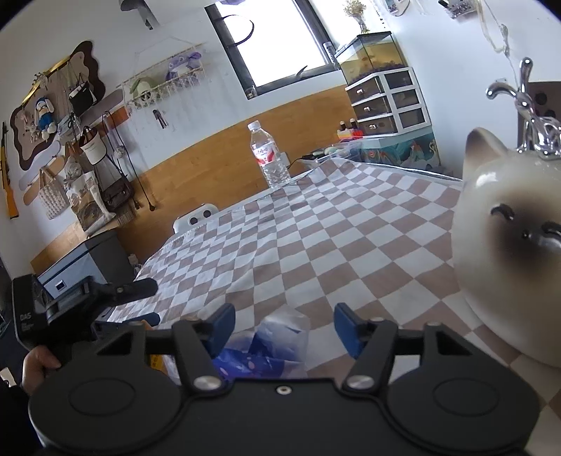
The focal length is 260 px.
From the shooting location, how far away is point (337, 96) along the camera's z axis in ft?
4.593

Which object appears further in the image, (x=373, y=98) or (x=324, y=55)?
(x=324, y=55)

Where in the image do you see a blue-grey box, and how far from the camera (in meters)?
(87,263), 1.107 meters

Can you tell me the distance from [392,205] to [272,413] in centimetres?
36.5

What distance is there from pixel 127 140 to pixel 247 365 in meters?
1.632

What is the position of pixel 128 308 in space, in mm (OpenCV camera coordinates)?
(-305, 125, 426)

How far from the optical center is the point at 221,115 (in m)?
1.344

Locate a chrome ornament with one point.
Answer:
(533, 116)

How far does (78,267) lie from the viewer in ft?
3.606

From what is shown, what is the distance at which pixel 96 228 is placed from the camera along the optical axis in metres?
1.324

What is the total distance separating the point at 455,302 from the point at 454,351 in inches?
4.63

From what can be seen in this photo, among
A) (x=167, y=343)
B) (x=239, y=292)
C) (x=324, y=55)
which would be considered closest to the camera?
(x=167, y=343)

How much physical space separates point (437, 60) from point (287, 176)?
0.796 metres

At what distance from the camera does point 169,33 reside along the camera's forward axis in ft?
3.598

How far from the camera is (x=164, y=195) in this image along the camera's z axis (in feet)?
4.660

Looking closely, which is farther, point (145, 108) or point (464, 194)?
point (145, 108)

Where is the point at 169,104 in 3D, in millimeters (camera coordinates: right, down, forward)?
(-684, -816, 1262)

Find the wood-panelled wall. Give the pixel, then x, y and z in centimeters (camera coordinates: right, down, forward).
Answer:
(210, 164), at (-44.0, -45.7, 141.6)

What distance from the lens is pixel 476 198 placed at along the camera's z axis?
0.125 meters

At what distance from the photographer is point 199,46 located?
1174 mm
